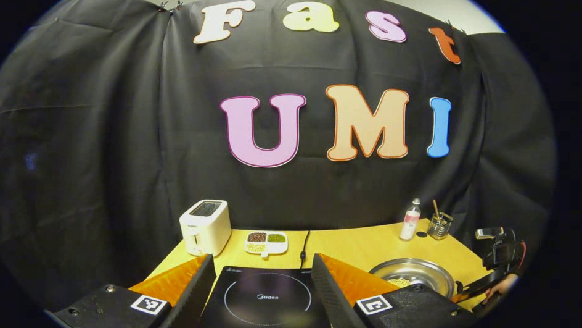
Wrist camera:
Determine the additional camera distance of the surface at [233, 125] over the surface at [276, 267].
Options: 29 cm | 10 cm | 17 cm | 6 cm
17 cm
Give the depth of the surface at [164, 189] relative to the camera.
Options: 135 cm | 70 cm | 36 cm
70 cm
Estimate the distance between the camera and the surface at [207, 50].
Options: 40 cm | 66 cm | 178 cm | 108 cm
66 cm
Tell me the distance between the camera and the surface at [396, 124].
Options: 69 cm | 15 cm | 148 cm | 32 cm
69 cm
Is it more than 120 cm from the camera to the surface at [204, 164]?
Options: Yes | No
No
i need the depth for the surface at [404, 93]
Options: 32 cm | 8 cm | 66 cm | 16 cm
66 cm
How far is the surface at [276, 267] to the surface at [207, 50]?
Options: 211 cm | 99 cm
99 cm
